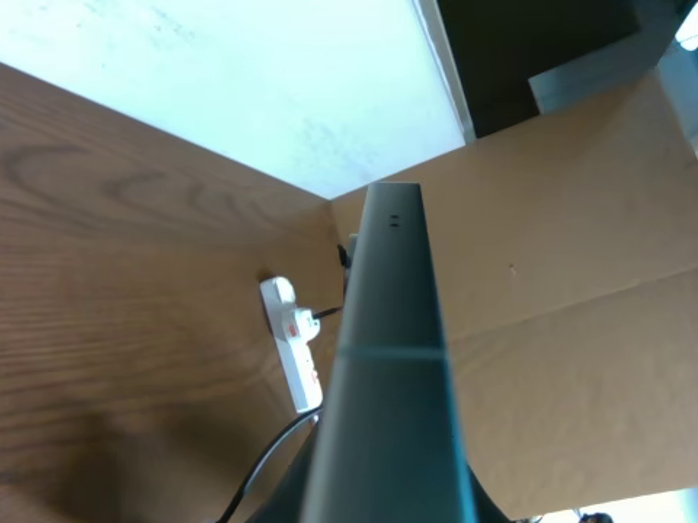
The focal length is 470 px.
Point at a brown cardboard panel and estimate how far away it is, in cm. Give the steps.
Pixel: (599, 291)
Edges: (516, 126), (657, 491)
Apparent size = √((657 − 516)² + (491 − 126)²) = 391 px
Actual size ≈ 79.6 cm
Distance = focal length × actual size ÷ apparent size = 470 × 79.6 ÷ 391 = 95.7 cm
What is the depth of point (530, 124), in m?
1.032
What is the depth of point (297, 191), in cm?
101.5
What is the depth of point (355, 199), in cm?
115.8
